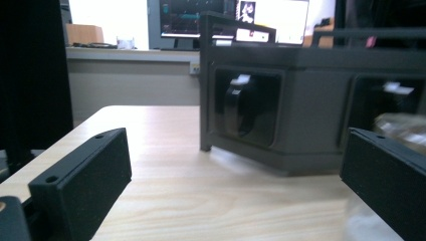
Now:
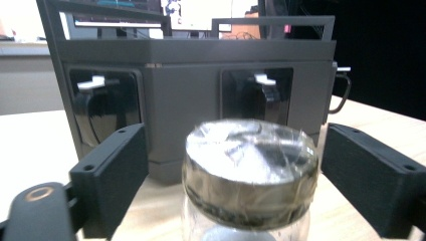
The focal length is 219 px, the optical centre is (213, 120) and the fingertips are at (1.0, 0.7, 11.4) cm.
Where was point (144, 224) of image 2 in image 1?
[271, 203]
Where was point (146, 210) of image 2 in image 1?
[270, 193]
